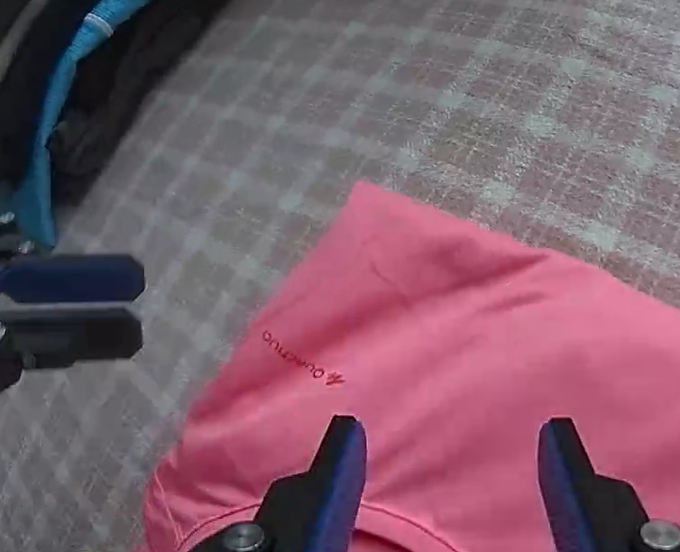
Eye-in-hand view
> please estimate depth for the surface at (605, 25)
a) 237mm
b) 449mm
a
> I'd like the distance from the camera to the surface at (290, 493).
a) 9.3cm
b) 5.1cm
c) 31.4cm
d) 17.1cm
a
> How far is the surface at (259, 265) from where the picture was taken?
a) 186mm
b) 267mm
b
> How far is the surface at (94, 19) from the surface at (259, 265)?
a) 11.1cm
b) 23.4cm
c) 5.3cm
b
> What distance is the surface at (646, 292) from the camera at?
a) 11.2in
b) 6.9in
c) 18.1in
b
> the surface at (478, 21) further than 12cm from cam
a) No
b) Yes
b
